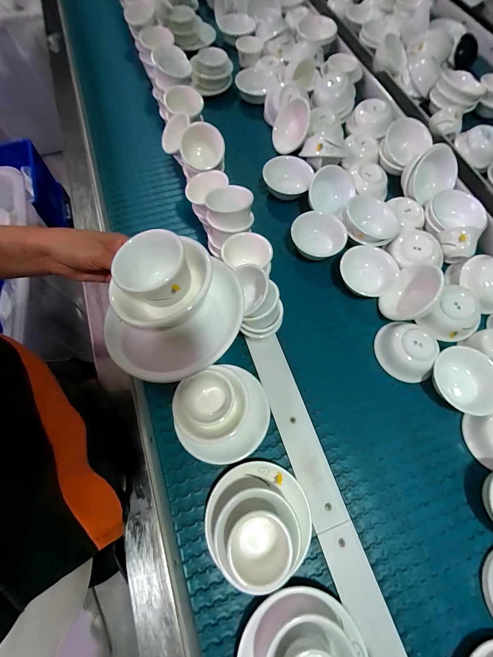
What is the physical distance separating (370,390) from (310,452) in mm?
152

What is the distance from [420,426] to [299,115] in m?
0.72

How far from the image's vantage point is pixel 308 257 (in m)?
0.56

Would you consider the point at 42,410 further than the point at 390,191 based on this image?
No

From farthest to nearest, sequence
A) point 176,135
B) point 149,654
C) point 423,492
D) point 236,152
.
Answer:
point 236,152, point 176,135, point 423,492, point 149,654

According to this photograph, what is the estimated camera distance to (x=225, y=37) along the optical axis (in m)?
0.84

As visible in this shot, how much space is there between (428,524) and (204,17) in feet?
4.87

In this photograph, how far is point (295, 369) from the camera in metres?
0.49

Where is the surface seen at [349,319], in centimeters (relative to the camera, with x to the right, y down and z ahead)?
(19.9, -1.7, 53.5)

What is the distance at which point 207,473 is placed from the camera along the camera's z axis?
1.396ft

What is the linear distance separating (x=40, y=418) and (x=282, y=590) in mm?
376

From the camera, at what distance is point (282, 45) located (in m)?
0.80

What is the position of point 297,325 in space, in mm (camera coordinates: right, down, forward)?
(96, -6, 515)

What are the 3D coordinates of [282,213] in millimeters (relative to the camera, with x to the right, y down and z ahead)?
(79, -253, 612)

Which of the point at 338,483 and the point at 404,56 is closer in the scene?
the point at 338,483

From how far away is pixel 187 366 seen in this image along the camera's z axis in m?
0.28

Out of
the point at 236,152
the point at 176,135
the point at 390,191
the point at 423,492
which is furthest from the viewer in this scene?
the point at 236,152

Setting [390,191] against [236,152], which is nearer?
[390,191]

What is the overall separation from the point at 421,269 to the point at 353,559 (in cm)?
48.1

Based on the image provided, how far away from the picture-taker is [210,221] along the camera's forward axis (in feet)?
1.49

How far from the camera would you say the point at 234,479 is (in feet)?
1.35

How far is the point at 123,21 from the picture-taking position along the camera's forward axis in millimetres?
779

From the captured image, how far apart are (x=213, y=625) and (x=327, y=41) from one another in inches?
52.48
